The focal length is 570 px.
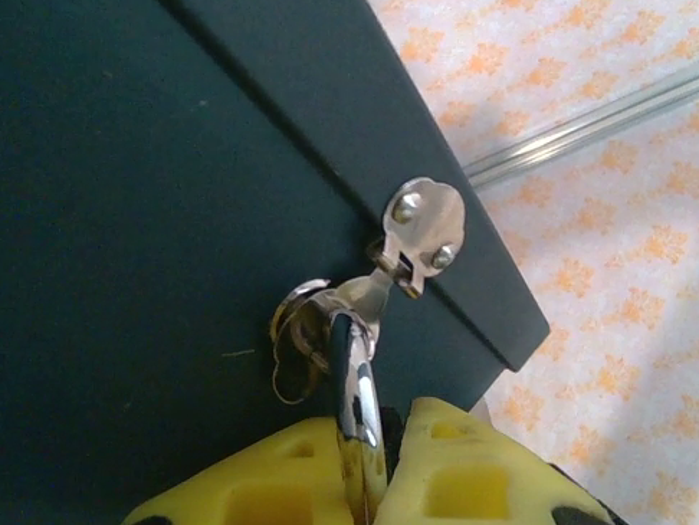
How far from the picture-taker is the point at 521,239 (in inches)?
31.75

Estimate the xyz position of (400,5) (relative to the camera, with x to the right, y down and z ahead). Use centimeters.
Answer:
(5.3, -26.7, 57.1)

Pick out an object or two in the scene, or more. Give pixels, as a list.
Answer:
- dark tin box (133, 177)
- tiny dark padlock (353, 371)

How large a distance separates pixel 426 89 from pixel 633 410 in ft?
1.524

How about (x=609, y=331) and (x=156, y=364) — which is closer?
(x=156, y=364)

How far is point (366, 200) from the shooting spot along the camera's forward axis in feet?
0.299

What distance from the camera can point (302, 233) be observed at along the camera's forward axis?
87 millimetres

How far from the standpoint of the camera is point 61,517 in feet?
0.263

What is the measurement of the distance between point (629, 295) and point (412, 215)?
0.713 metres

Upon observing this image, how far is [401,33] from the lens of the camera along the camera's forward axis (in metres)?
0.605

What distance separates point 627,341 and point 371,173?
2.333 ft

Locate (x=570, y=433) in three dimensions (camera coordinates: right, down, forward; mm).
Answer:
(273, 212, 698)

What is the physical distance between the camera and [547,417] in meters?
0.716

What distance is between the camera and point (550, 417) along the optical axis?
0.715 meters

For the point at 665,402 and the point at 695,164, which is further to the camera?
the point at 695,164

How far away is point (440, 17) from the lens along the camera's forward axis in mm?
597

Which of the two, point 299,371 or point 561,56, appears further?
point 561,56

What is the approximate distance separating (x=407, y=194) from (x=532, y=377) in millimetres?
703
